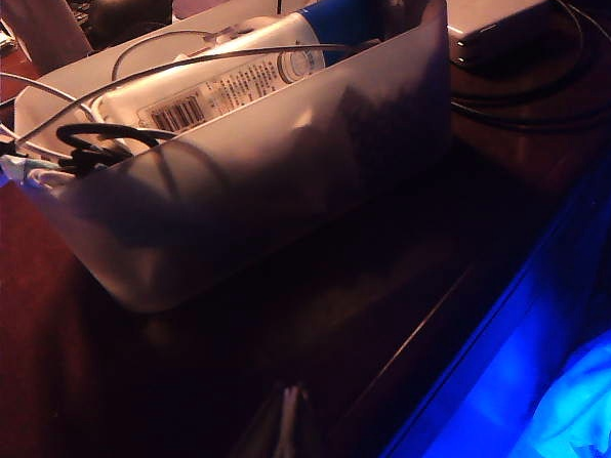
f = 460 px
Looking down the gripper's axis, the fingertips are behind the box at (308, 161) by 14.6 cm.
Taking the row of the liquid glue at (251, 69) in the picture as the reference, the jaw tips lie below it.
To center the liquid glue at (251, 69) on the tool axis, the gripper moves 3.7 cm left and 1.9 cm up.
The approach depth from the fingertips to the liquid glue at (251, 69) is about 17.9 cm.
